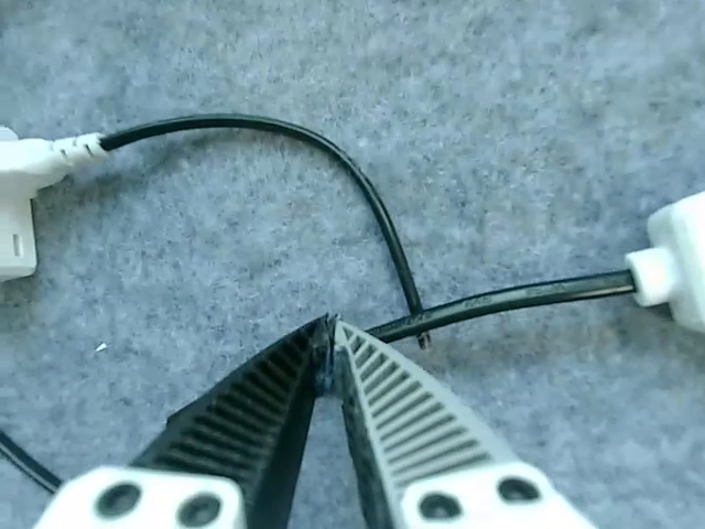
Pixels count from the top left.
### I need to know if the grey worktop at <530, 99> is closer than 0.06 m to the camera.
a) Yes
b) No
b) No

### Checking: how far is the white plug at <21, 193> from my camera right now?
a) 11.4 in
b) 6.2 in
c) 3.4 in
b) 6.2 in

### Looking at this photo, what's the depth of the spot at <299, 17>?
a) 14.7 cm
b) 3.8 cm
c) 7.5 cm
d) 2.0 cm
a) 14.7 cm

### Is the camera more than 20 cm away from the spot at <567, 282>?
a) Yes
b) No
b) No

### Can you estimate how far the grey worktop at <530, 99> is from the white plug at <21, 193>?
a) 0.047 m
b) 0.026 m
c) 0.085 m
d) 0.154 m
d) 0.154 m

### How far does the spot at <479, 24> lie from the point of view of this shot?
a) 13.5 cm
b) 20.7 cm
a) 13.5 cm

